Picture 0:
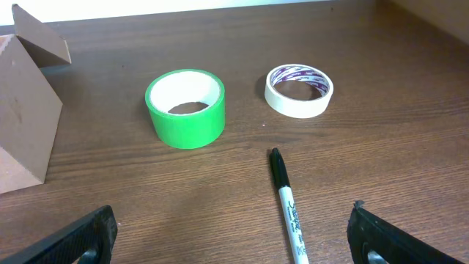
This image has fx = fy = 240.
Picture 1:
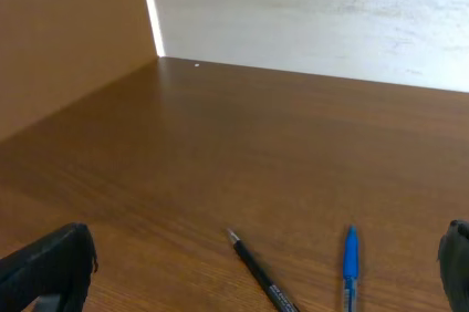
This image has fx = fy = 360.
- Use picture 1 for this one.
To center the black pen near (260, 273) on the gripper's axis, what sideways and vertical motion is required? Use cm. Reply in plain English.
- To line the gripper up with the black pen near (260, 273), it should move 1.0 cm left and 16.9 cm down.
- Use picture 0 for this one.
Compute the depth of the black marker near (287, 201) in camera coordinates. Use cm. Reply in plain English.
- The black marker near (287, 201) is at a depth of 22.3 cm.
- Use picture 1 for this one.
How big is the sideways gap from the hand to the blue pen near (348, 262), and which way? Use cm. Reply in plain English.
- Taken left-right from the claw, the blue pen near (348, 262) is located 6.1 cm right.
